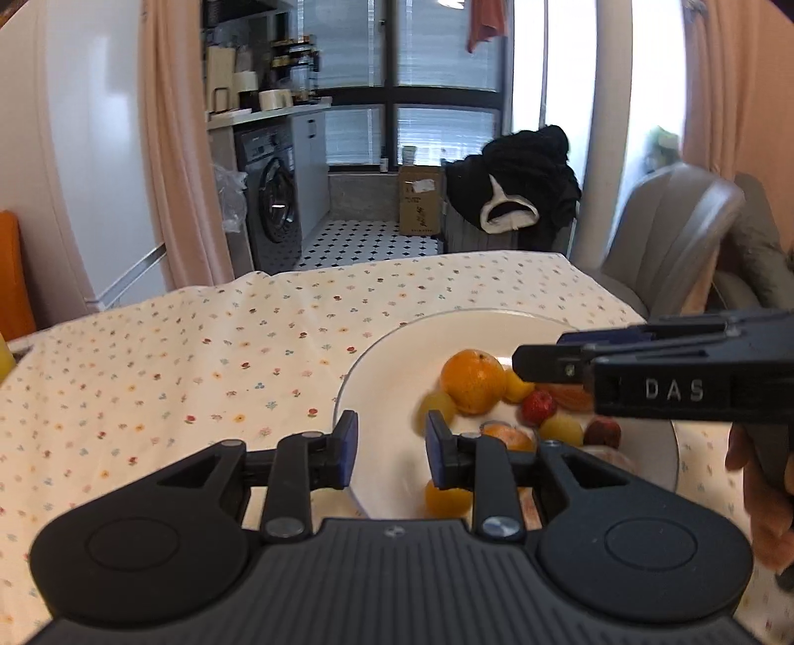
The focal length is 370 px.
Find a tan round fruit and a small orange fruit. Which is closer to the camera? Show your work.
Tan round fruit: pixel (561, 426), depth ≈ 19.9 cm
Small orange fruit: pixel (472, 377), depth ≈ 22.2 cm
Depths: 19.9 < 22.2
Closer to the camera: tan round fruit
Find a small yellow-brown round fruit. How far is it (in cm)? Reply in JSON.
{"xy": [516, 395], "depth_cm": 22.8}
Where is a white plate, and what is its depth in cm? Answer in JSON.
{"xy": [387, 384], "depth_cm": 22.9}
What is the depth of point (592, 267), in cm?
113.0
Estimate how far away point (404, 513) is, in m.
0.162
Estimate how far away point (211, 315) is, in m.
0.318
